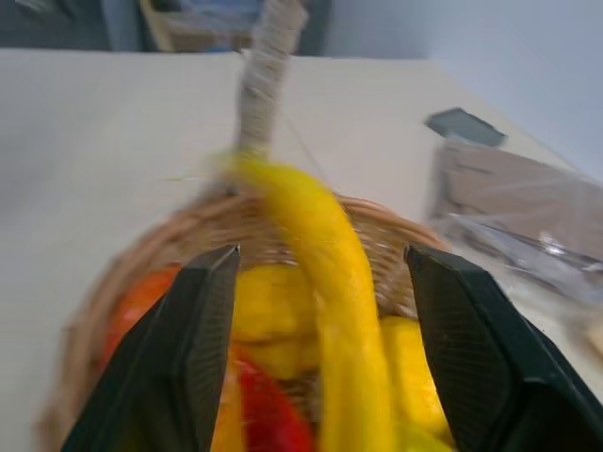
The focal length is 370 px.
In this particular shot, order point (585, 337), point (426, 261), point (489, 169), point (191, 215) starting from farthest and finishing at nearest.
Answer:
point (489, 169)
point (585, 337)
point (191, 215)
point (426, 261)

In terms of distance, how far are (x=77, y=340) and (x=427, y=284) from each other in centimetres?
12.6

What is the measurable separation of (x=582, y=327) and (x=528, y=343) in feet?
1.100

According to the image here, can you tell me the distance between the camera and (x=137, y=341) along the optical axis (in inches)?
2.49

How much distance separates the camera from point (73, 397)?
0.410ft

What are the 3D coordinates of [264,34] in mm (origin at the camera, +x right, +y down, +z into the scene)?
(-12, -71, 136)

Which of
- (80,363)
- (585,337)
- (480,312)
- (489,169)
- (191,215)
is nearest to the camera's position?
(480,312)

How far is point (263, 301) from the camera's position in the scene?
20.5 centimetres

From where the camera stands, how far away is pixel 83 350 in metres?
0.135

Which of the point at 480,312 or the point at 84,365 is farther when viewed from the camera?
the point at 84,365

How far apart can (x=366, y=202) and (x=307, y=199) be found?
0.067 m

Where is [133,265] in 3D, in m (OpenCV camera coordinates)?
(-0.072, 0.017, 0.163)

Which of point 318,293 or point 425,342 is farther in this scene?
point 318,293

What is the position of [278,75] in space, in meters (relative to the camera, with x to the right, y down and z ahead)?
(-0.007, -0.060, 0.148)

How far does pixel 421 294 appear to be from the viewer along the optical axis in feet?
0.313

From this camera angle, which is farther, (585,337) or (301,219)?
(585,337)

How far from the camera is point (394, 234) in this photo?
0.766 feet

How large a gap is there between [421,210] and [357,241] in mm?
252

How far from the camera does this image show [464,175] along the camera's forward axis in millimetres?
437

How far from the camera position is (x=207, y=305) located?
70 millimetres

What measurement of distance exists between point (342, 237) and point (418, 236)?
84mm

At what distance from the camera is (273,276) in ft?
0.712

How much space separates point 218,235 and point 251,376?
76 millimetres
